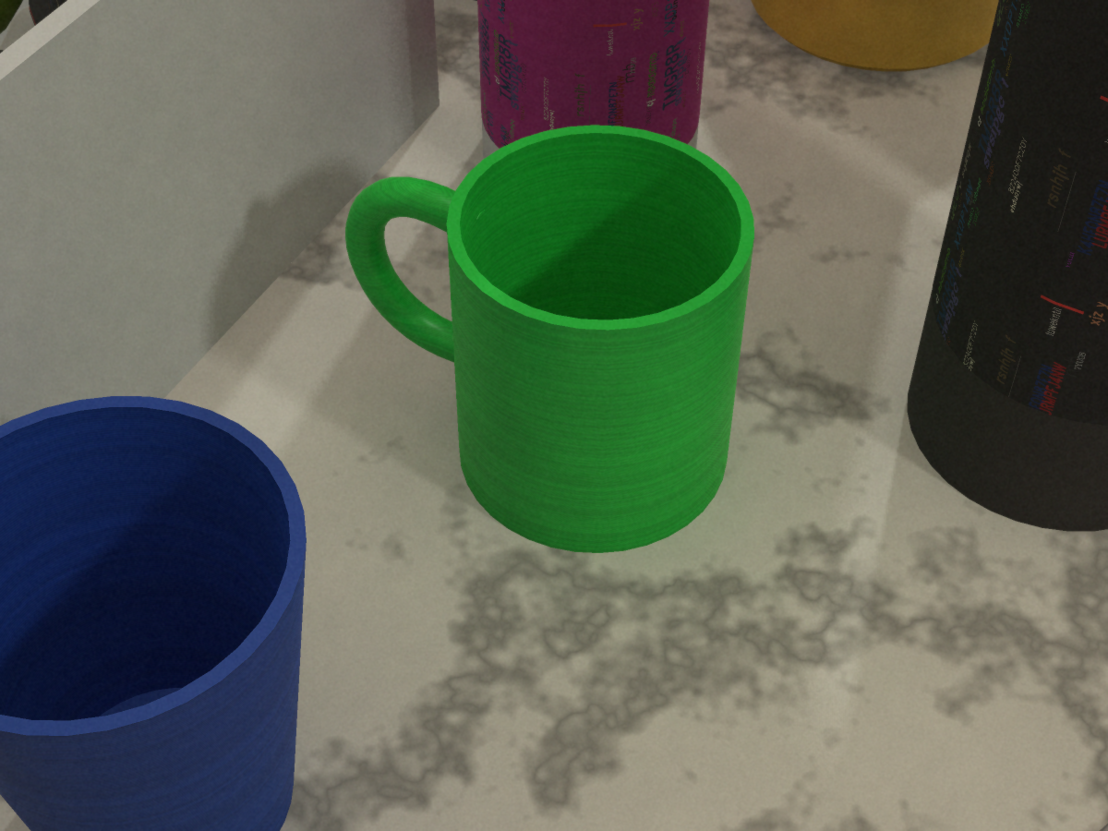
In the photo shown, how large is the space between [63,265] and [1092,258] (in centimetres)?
23.2

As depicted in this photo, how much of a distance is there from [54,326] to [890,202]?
0.819 feet

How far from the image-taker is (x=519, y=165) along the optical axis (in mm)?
409

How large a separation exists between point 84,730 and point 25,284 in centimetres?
13.5

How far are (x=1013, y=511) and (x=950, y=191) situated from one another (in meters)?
0.128

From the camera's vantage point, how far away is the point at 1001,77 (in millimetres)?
363

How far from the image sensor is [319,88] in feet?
1.547

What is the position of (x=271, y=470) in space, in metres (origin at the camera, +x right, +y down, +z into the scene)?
(-0.054, 0.011, 0.326)

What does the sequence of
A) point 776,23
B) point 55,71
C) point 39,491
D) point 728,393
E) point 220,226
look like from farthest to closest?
point 776,23 → point 220,226 → point 728,393 → point 55,71 → point 39,491

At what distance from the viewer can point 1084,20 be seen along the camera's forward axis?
0.331 m

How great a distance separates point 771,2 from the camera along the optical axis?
559 mm

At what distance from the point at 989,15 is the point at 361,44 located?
20.8cm

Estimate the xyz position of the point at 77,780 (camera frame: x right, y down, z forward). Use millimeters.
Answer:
(-85, 65, 302)

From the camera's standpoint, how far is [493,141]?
507 mm

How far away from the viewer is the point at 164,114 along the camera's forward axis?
0.411 metres

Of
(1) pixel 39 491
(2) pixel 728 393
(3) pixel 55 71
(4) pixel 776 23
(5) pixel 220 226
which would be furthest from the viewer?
(4) pixel 776 23

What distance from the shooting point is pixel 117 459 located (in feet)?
1.134

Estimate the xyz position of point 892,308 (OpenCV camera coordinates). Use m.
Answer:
(0.096, -0.030, 0.481)

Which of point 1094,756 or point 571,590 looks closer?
point 1094,756

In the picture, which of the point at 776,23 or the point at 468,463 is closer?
the point at 468,463

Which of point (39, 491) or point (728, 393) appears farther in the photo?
point (728, 393)

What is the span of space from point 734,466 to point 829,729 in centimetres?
8.1

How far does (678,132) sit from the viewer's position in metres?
0.497
